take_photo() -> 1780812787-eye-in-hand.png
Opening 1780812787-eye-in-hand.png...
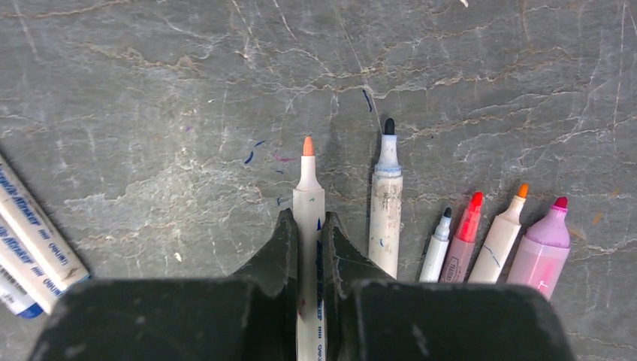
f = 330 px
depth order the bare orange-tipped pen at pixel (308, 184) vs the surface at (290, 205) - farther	The surface at (290, 205)
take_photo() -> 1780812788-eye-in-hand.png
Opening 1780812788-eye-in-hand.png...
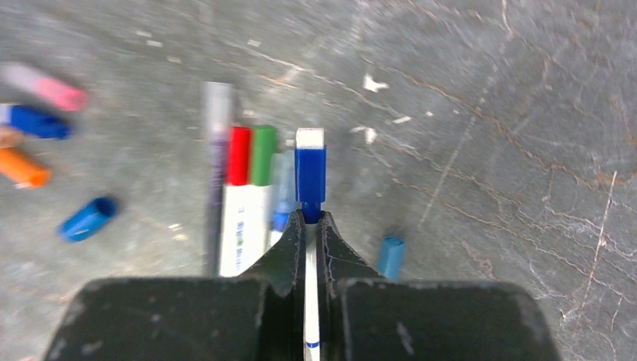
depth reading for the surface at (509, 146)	0.157 meters
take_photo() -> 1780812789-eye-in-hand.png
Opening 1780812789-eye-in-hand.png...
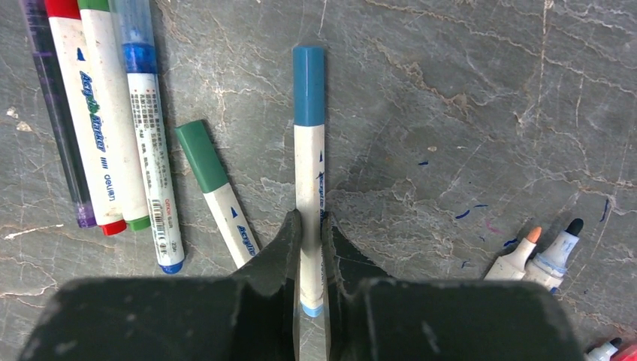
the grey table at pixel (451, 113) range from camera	0.137 meters
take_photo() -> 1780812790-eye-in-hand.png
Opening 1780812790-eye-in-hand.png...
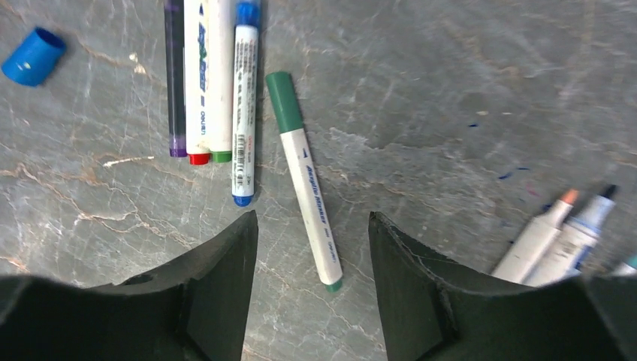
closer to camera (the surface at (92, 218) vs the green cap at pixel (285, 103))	The green cap at pixel (285, 103)
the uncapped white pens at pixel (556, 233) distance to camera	0.162 meters
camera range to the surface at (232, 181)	0.177 meters
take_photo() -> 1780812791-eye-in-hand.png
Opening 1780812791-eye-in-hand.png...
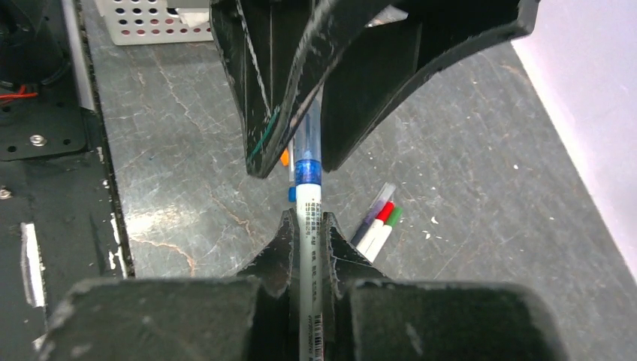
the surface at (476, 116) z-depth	0.526 meters
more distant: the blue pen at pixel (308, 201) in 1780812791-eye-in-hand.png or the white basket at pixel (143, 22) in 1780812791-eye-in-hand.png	The white basket
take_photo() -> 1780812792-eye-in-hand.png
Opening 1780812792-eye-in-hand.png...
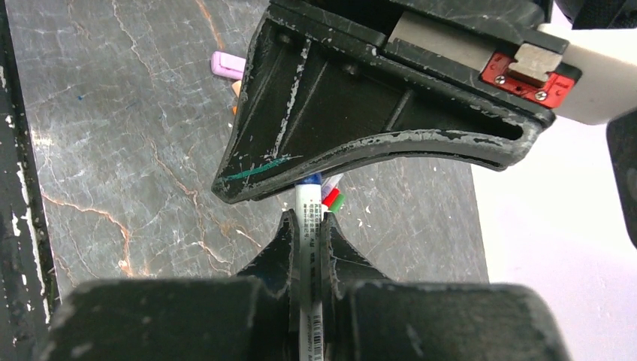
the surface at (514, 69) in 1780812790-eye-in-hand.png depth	0.157 meters
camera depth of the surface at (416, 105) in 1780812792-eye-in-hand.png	0.100 meters
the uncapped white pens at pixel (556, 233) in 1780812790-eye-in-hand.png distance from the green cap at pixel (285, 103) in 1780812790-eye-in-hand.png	0.152 meters
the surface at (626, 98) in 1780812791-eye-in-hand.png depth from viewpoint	0.518 meters
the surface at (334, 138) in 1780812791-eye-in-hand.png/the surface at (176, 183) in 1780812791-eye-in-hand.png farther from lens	The surface at (176, 183) in 1780812791-eye-in-hand.png
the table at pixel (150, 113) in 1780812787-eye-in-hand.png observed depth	0.151 meters
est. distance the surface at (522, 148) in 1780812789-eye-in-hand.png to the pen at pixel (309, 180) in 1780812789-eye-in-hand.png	0.093 meters
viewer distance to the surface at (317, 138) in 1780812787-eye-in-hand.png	0.158 meters
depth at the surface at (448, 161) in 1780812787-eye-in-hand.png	0.165 meters
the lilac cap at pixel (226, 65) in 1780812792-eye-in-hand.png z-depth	0.325 meters
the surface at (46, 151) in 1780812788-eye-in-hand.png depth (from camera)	0.198 meters
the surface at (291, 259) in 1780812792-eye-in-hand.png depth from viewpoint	0.090 meters
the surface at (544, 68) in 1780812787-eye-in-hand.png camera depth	0.156 meters
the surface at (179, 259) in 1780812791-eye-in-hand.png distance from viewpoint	0.312 meters
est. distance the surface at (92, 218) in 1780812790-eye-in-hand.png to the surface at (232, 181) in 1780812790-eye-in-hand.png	0.101 meters
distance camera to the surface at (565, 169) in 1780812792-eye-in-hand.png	0.595 meters
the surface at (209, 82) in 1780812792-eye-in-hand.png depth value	0.329 meters
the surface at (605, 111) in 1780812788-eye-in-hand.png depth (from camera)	0.147 meters
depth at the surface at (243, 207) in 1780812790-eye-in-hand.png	0.189 meters
